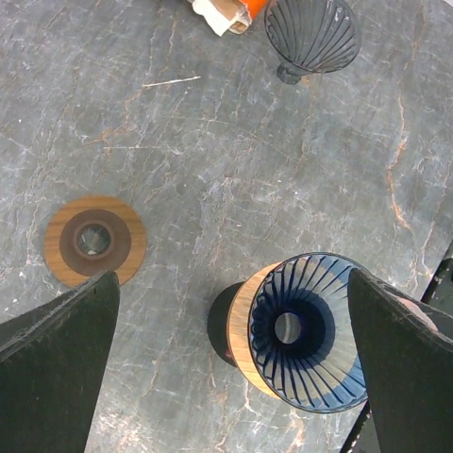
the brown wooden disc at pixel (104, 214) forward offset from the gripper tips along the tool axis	19.6 cm.
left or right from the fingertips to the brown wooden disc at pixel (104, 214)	Left.
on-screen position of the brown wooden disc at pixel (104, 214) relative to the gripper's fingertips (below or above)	Above.
